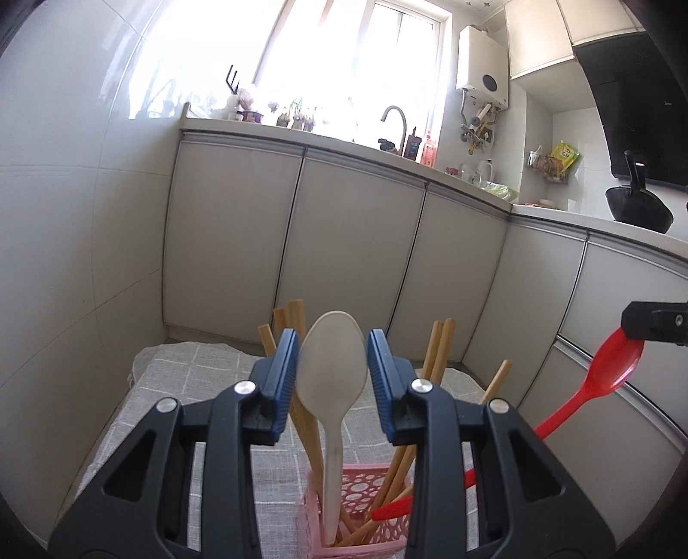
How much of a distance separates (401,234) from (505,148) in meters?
1.013

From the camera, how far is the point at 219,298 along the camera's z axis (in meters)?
0.772

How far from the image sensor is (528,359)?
643 millimetres

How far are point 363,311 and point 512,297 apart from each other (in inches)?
21.24

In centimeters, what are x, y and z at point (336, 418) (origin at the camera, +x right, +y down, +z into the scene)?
(0.3, 6.1, 9.9)

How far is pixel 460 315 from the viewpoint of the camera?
911mm

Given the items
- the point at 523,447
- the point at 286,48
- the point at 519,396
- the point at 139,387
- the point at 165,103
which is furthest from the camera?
the point at 286,48

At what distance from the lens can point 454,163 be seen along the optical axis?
1255mm

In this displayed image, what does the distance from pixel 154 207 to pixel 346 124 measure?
1.025 m

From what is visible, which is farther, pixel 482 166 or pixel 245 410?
pixel 482 166

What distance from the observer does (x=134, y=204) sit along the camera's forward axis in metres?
0.492

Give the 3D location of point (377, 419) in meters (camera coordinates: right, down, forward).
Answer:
(0.066, 0.202, 0.322)

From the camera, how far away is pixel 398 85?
1.226 metres

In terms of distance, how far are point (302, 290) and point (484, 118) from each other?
139.3 cm

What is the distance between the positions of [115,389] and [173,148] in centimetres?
66.6

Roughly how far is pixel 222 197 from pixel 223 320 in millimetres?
379

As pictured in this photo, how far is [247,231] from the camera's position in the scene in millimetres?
731

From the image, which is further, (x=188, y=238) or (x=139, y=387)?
(x=188, y=238)

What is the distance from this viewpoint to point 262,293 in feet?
2.577

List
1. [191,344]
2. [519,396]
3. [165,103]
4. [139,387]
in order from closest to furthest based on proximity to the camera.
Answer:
[139,387], [191,344], [165,103], [519,396]

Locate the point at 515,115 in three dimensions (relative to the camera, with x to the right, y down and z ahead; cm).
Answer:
(103.4, -87.3, 102.2)

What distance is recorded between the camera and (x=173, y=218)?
0.686 m

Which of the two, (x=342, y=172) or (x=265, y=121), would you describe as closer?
(x=342, y=172)
